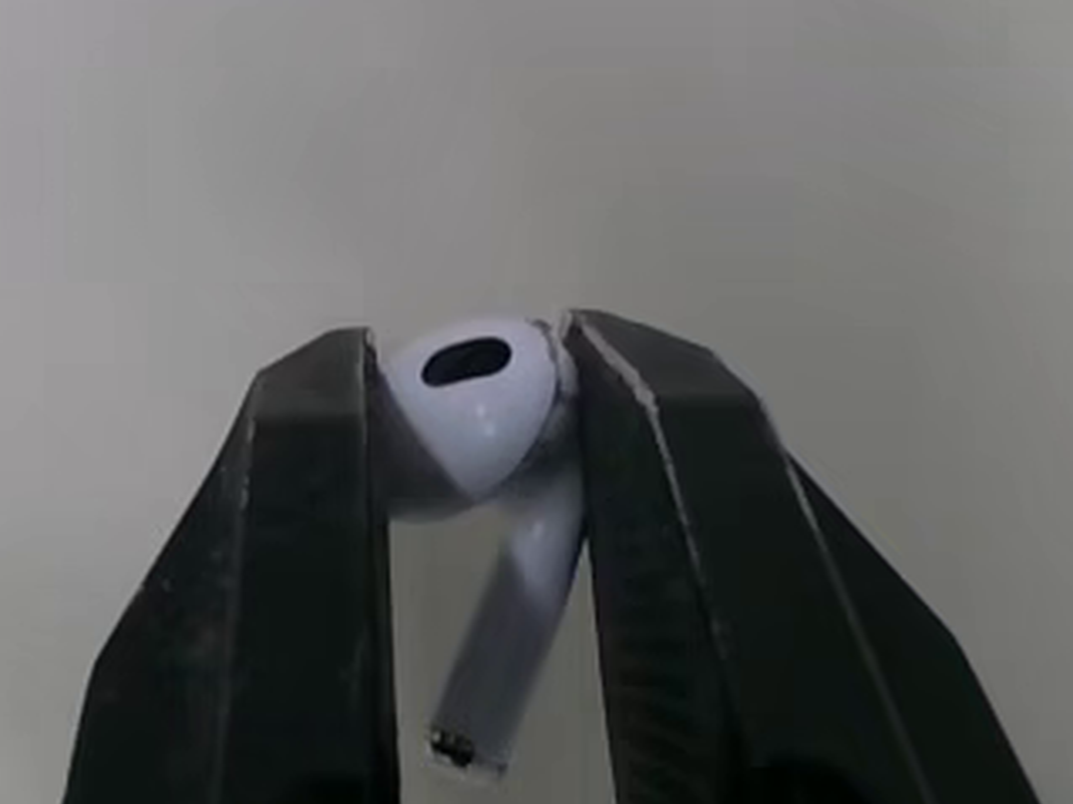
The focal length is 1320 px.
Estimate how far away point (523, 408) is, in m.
0.085
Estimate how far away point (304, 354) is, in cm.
8.5
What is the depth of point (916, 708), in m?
0.062
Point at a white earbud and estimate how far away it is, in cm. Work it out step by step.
Position in the image: (479, 388)
Edges: (471, 324), (507, 757)
Size in pixels = √((507 − 471)² + (757 − 324)²) = 434 px
Actual size ≈ 3.0 cm
Depth = focal length × actual size ÷ size in pixels = 1320 × 3.0 ÷ 434 = 9.1 cm
